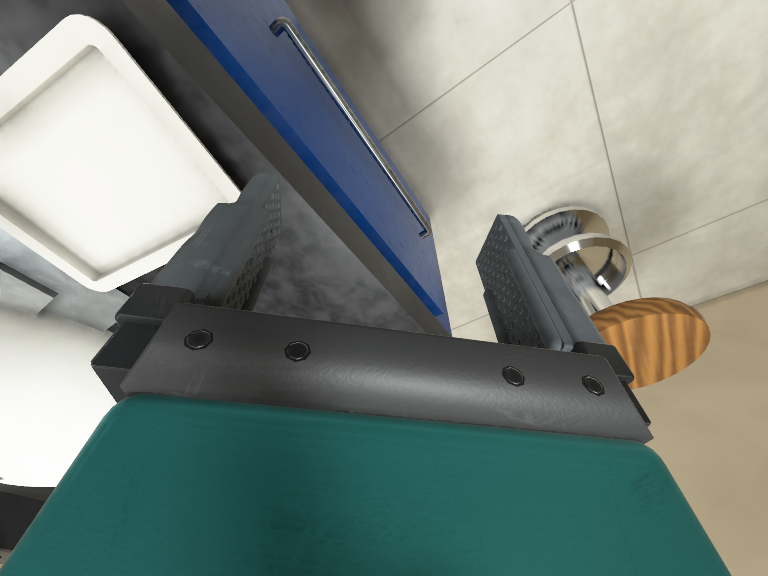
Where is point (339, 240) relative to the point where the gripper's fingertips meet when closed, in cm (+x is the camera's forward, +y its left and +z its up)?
(37.9, 7.3, 4.7)

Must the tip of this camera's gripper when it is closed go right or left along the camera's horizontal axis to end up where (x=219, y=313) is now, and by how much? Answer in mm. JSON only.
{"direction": "left", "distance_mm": 34}

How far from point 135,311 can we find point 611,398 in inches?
4.03

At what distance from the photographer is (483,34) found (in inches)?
43.15

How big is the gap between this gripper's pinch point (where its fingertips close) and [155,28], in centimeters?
42.1

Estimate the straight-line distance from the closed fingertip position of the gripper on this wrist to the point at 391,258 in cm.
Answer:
65.1

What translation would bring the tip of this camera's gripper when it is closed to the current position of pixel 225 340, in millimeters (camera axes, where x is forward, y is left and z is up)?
(-90, 31, -40)

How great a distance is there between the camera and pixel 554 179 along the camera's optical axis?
4.678 ft

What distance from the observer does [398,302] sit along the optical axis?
0.621 m

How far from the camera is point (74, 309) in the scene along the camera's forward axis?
2.064 ft

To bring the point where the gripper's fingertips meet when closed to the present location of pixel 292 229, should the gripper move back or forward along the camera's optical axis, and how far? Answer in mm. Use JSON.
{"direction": "forward", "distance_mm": 366}

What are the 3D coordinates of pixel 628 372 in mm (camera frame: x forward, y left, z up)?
(85, -63, -22)

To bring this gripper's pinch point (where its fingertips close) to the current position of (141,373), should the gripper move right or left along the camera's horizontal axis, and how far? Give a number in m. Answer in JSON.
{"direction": "left", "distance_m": 0.041}

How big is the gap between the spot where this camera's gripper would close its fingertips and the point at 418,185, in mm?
1374

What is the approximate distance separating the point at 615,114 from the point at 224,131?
1.450m

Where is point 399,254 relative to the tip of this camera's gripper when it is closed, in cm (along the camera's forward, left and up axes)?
(67.0, -3.7, 5.4)

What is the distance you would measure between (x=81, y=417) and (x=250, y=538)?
33.62 inches

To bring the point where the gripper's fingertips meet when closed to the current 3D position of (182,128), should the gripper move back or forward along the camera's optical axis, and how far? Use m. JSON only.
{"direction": "forward", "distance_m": 0.240}

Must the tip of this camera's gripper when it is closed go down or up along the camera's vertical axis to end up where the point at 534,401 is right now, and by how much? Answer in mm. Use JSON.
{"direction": "down", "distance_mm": 52}

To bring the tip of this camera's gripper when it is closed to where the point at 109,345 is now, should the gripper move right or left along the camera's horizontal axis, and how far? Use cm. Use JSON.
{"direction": "left", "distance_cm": 5.7}
